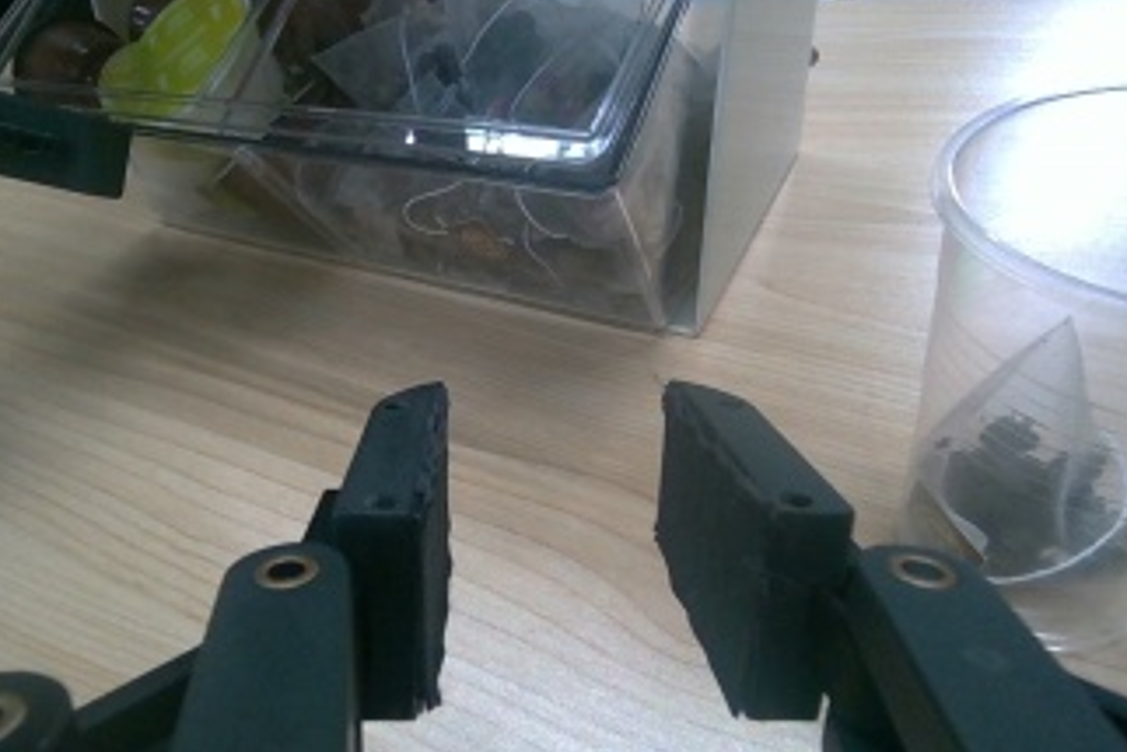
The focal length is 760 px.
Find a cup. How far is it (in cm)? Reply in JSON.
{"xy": [1072, 445], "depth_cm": 12.1}
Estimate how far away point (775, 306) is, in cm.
24.6
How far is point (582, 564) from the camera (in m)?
0.19
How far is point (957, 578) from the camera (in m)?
0.07
